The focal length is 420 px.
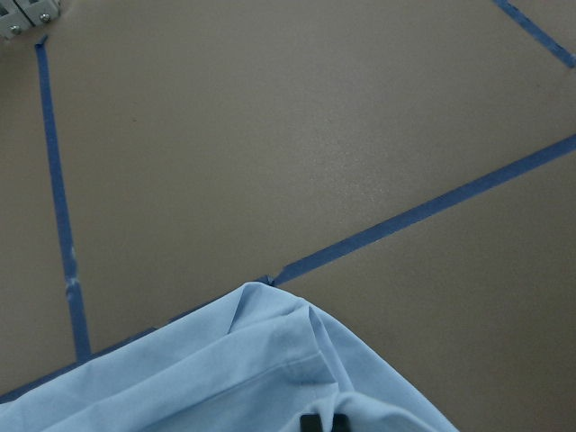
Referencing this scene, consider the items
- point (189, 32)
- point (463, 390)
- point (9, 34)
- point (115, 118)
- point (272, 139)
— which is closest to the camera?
point (463, 390)

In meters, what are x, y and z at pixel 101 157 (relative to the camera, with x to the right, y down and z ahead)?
(-0.155, -0.047, 0.344)

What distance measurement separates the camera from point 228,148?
32.6 cm

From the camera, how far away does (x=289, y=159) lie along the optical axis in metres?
0.312

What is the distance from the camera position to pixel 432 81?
324 millimetres

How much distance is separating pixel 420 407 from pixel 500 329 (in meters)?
0.067

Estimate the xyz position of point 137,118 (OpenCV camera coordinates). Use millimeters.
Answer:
(-131, -83, 360)

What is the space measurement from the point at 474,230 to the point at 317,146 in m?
0.125

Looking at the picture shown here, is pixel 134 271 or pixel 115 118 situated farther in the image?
pixel 115 118

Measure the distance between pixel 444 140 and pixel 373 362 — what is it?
0.539 ft

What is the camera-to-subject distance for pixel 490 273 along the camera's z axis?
246mm

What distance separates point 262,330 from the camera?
0.229 m

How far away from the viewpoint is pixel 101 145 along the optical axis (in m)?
0.351

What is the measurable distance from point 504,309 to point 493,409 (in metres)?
0.054

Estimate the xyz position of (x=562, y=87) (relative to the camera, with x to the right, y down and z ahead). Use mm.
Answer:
(199, -92, 301)

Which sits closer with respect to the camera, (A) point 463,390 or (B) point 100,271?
(A) point 463,390

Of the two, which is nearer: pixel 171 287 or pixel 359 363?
pixel 359 363

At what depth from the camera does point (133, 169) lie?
1.090ft

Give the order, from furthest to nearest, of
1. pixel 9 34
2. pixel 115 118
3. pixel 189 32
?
pixel 9 34
pixel 189 32
pixel 115 118

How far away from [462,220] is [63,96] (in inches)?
14.31

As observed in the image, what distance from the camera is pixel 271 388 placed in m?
0.221

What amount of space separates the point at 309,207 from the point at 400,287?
0.267 feet

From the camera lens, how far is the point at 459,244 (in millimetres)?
258
